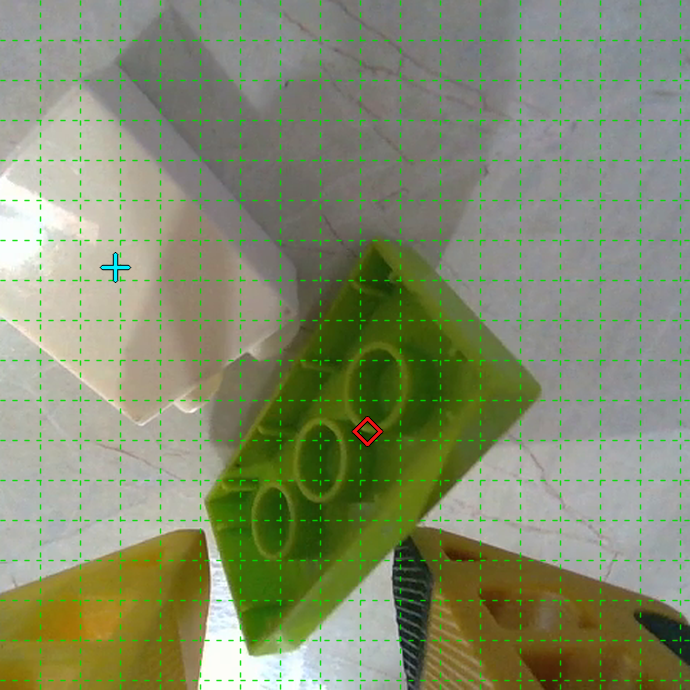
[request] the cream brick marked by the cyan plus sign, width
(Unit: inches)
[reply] 1.5 inches
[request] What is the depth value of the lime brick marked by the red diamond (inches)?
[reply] 2.7 inches
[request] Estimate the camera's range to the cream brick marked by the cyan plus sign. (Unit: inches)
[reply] 2.9 inches
